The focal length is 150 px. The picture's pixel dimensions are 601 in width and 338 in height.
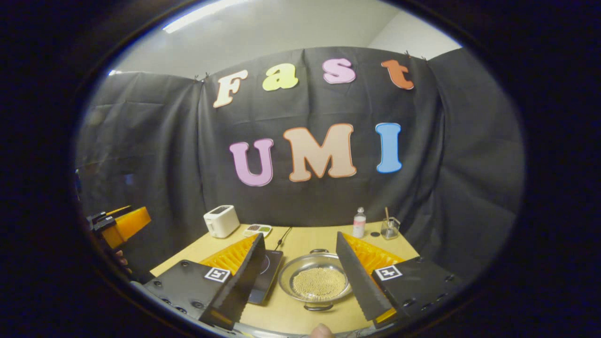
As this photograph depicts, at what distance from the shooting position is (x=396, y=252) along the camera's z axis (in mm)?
479

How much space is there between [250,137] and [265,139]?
89 millimetres

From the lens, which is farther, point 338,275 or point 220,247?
point 220,247

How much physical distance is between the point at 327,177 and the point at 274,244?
49.0 centimetres

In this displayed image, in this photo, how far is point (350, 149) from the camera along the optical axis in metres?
0.743

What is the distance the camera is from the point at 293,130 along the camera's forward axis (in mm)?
767

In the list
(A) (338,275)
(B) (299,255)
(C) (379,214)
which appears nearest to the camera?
(A) (338,275)

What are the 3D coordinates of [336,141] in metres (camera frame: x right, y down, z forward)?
(0.181, -0.185, 0.745)

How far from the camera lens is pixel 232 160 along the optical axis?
82.4 cm

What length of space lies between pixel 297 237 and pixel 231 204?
47.8 centimetres

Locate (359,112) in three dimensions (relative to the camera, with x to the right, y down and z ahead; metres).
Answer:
(0.308, -0.360, 0.697)

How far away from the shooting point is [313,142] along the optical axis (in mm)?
764

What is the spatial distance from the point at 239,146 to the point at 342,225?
2.614ft

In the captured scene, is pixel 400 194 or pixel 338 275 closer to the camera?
pixel 338 275

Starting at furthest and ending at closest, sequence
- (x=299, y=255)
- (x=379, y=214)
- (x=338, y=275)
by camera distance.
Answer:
(x=379, y=214) > (x=299, y=255) > (x=338, y=275)

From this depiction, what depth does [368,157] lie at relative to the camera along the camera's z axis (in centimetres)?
73.4

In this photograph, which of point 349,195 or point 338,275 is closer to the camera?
point 338,275

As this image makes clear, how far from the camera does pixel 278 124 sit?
76.7 cm

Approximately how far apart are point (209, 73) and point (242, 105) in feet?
1.777

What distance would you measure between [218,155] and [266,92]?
527mm

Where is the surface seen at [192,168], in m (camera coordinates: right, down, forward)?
(-0.742, -0.030, 0.830)

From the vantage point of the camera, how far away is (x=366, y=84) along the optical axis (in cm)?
65.2

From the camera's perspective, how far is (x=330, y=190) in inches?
31.45
